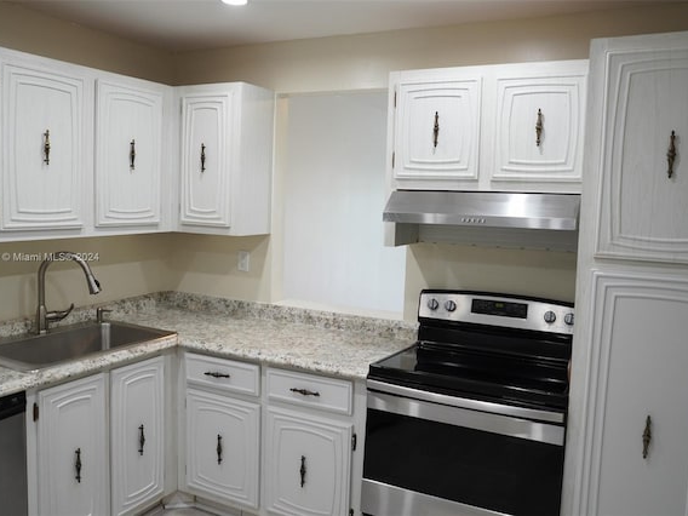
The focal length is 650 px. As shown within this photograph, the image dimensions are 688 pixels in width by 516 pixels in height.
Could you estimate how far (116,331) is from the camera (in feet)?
10.6

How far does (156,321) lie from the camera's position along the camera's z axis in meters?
3.36

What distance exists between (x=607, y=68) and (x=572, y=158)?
405 mm

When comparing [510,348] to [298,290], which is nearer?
[510,348]

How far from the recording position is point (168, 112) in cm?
327

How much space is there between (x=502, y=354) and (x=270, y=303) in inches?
51.5

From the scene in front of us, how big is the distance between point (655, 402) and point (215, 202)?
7.02 ft

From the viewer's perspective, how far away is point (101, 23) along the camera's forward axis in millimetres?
3090

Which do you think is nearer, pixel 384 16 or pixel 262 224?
pixel 384 16

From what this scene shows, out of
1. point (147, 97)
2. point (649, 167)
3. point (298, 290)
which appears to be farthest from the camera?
point (298, 290)

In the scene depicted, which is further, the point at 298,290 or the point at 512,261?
the point at 298,290

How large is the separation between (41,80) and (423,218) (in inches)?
64.6

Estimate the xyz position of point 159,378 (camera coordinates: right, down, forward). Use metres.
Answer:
(-0.85, 0.55, 2.95)

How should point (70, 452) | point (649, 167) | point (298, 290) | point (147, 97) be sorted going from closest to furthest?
1. point (649, 167)
2. point (70, 452)
3. point (147, 97)
4. point (298, 290)

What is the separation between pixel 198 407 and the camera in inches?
118

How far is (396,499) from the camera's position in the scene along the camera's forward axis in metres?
2.54

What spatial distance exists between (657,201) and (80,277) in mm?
2619

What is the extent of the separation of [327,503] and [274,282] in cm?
125

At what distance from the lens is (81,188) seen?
111 inches

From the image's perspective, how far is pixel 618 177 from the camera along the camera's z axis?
215 cm

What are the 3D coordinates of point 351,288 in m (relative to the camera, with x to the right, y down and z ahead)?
(0.06, 0.25, 5.21)

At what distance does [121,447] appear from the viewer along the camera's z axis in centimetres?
277

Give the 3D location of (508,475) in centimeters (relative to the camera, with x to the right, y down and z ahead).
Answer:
(59, 78, 234)
